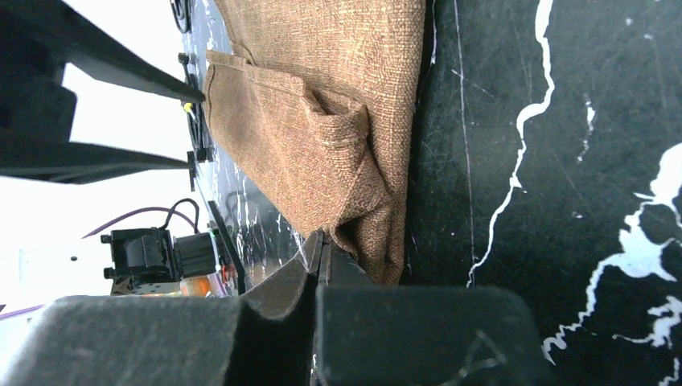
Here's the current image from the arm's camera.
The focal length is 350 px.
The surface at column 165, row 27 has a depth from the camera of 60 cm.
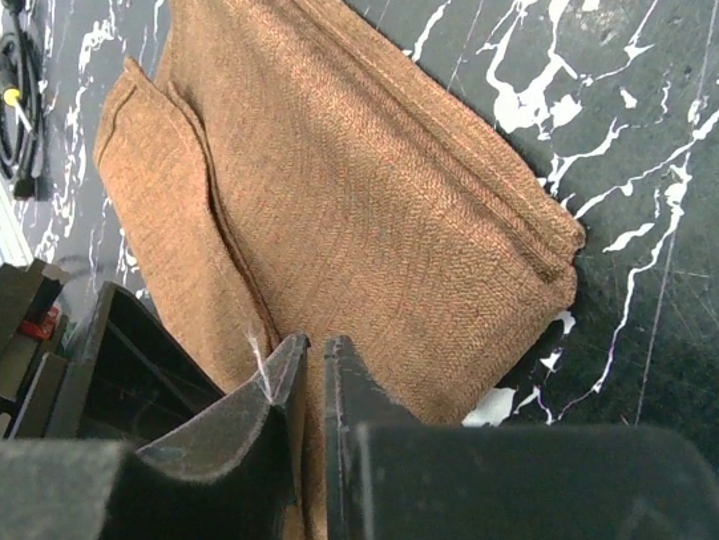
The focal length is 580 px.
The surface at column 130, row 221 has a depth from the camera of 29 cm.
